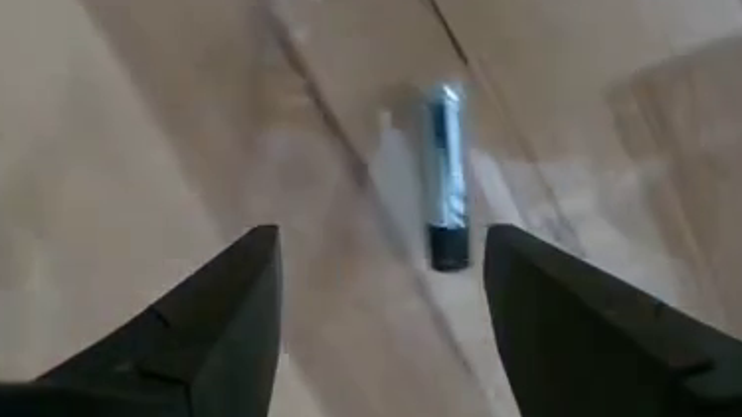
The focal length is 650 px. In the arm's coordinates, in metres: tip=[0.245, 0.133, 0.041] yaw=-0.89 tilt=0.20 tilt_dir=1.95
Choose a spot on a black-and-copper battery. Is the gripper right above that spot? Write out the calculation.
Black-and-copper battery: at (446, 97)
Where the gripper would land: (416, 158)
Error right in the image ≈ 0.006 m
Error up in the image ≈ 0.016 m
Image right, in the arm's axes = (cos(yaw), sin(yaw)) = (cos(-0.89), sin(-0.89)) = (0.629, -0.777)
Image up, in the arm's axes = (-sin(yaw), cos(yaw)) = (0.777, 0.629)
Move = error right × image right + error up × image up = 0.006 × (0.629, -0.777) + 0.016 × (0.777, 0.629) = (0.016, 0.005) m
Target = tip + move = (0.245, 0.133) + (0.016, 0.005) = (0.261, 0.138) m
Length of the move = √(0.016² + 0.005²) = 0.017 m
Lined up (within 0.02 m)? 0.017 < 0.02, so yes
